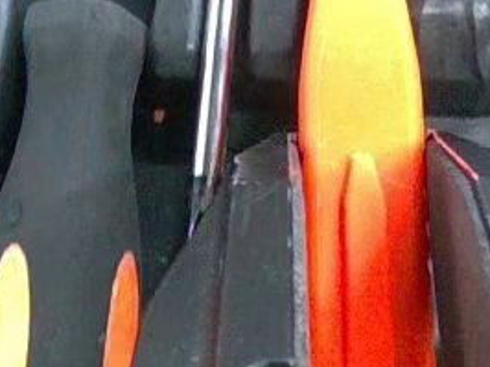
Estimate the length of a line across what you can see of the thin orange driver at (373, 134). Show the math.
Real span ≈ 1.6 cm
Endpoints: (297, 136), (424, 133)
Span in the image = sqrt((424 - 297)^2 + (136 - 133)^2) = 127 px
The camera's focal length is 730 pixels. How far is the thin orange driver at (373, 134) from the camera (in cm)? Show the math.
Distance = focal length * real span / span in the image = 730 * 1.6 / 127 = 9.2 cm
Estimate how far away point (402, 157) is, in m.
0.09
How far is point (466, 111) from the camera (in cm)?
11.2
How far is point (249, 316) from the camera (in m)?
0.06
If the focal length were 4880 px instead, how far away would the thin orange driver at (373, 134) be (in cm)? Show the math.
Distance = focal length * real span / span in the image = 4880 * 1.6 / 127 = 61.5 cm
